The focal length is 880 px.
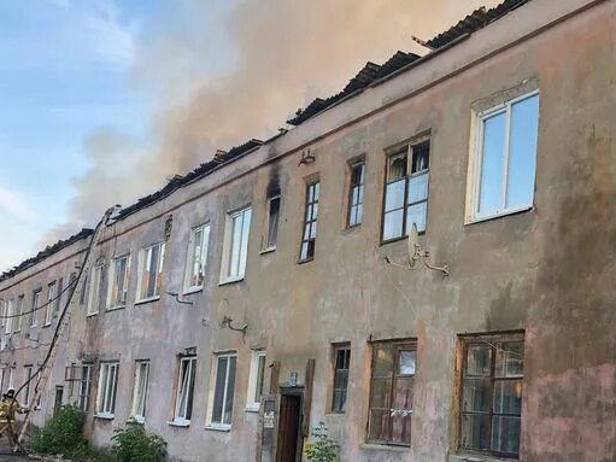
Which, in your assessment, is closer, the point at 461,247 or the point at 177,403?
the point at 461,247

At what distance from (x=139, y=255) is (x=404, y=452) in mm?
14259

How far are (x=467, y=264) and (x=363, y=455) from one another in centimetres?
329

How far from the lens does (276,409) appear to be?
14677 millimetres

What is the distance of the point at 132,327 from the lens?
23.4m

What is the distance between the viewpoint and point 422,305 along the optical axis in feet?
37.8

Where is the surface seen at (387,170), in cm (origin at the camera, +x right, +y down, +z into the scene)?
(122, -91, 1336)

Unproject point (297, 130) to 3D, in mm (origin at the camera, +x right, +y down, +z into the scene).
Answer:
(-174, -1835, 16489)

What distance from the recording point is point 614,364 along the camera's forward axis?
8.24 meters

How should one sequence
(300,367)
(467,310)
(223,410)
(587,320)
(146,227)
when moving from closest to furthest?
(587,320), (467,310), (300,367), (223,410), (146,227)

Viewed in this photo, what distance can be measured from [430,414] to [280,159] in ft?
24.4

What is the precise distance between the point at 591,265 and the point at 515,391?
5.96ft

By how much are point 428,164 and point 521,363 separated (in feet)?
11.8

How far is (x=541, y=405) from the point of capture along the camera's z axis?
9.04 m

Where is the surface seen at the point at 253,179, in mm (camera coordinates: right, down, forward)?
(-1066, -1038, 18195)

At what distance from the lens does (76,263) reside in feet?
99.7

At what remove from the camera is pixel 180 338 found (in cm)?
2014

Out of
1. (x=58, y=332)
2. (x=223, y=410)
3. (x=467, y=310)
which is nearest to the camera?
(x=467, y=310)

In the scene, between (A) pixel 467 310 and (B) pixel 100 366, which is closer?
(A) pixel 467 310

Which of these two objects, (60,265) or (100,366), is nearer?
(100,366)

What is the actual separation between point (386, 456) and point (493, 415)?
216 cm

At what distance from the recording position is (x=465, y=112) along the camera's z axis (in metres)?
11.6

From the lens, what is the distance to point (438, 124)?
12.1 m
